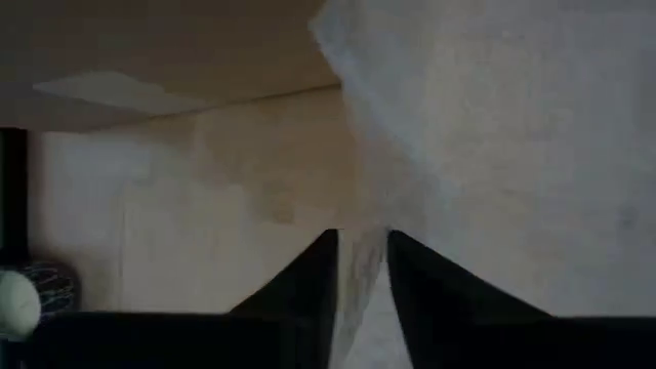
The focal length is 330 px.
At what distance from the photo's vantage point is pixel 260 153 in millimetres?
246

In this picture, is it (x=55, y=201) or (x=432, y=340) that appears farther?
(x=55, y=201)

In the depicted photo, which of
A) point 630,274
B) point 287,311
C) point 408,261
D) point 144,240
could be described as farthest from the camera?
point 144,240

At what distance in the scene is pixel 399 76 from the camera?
0.22 metres

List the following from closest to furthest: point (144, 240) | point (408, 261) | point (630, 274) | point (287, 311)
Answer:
point (287, 311), point (408, 261), point (630, 274), point (144, 240)

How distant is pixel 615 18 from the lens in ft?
0.67

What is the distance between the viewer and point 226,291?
0.25m

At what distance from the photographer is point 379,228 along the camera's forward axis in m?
0.23

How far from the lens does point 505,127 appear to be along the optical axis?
8.53 inches

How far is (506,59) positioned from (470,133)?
2.09 inches

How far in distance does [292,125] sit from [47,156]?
0.23 metres

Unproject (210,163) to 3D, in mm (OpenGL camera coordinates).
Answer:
(-92, 18, -253)

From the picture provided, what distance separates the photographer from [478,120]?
0.718ft

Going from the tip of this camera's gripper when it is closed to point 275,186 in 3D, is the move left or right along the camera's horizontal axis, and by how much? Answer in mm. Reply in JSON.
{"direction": "left", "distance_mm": 51}

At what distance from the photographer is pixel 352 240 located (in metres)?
0.23

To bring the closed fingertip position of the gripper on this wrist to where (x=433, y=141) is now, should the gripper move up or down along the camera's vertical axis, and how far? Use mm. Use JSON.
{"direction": "up", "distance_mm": 49}

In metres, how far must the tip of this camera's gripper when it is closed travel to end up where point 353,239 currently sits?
0.12

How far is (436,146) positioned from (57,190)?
0.31 m

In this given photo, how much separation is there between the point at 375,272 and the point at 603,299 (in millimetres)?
144

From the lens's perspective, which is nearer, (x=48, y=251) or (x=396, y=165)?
(x=396, y=165)

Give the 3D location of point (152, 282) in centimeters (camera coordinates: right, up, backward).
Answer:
(-14.5, -7.7, -26.8)

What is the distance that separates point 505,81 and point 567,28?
0.05 meters

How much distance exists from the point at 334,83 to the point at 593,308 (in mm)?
221

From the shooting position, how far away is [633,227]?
205 mm

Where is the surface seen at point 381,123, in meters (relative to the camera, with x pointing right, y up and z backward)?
(0.035, 0.043, -0.224)

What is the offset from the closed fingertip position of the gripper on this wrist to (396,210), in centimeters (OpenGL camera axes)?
(3.4, 0.3, -11.5)

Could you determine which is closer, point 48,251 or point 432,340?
point 432,340
